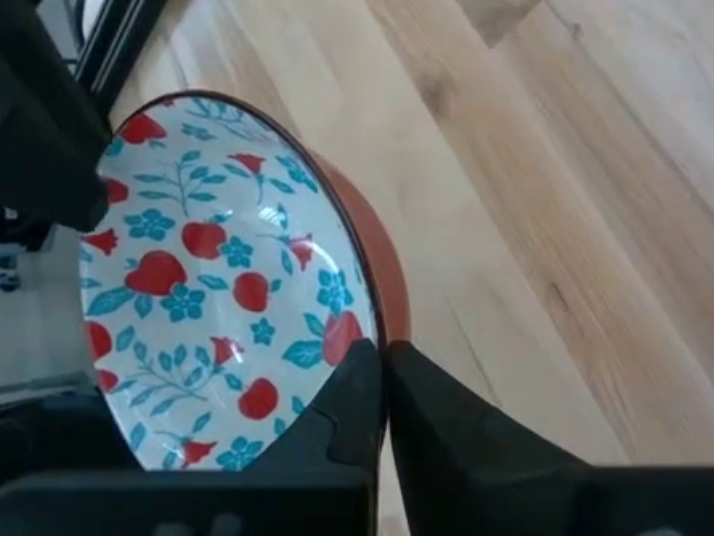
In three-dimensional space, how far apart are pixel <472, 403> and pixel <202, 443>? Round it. Around 0.12 m.
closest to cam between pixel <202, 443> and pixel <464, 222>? Pixel <202, 443>.
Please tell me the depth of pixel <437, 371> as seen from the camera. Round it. Around 0.09 m.
